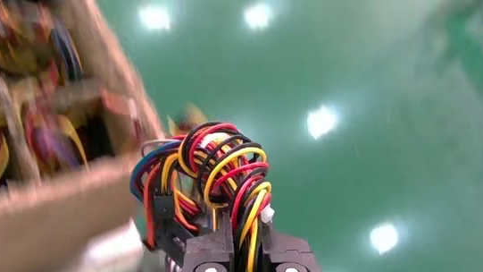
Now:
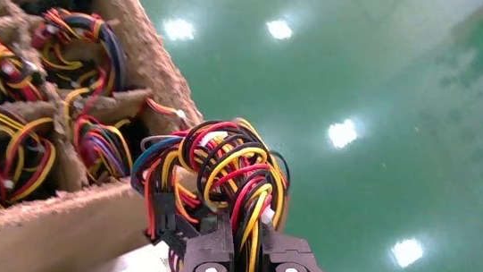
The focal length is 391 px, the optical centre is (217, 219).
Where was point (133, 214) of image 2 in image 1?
[89, 212]
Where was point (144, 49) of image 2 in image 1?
[99, 52]
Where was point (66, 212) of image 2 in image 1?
[18, 213]
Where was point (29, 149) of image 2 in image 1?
out of view
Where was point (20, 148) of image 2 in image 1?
out of view
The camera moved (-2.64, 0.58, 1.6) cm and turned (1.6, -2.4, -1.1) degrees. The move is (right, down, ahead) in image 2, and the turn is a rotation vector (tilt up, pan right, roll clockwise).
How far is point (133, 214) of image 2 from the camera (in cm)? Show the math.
Same point in image 1: (89, 212)
Lens distortion: small
Without the rotation = (89, 212) rotated by (-1.6, 2.4, 1.1) degrees = (107, 221)
Disparity in x = 107 - 133 = -26 px
Pixels from centre = 107 - 217 = -110 px
Depth = (focal length * move right - pixels from centre * move ahead) / disparity = (391 * (-2.64) - (-110) * 1.6) / (-26) = (-1032.24 - (-176)) / (-26) = -856.24 / (-26) = 32.9 cm
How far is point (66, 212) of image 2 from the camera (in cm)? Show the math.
Same point in image 1: (18, 213)
Lens distortion: small
Without the rotation = (18, 213) rotated by (-1.6, 2.4, 1.1) degrees = (38, 220)
Disparity in x = 38 - 66 = -28 px
Pixels from centre = 38 - 217 = -179 px
Depth = (focal length * move right - pixels from centre * move ahead) / disparity = (391 * (-2.64) - (-179) * 1.6) / (-28) = (-1032.24 - (-286.4)) / (-28) = -745.84 / (-28) = 26.6 cm
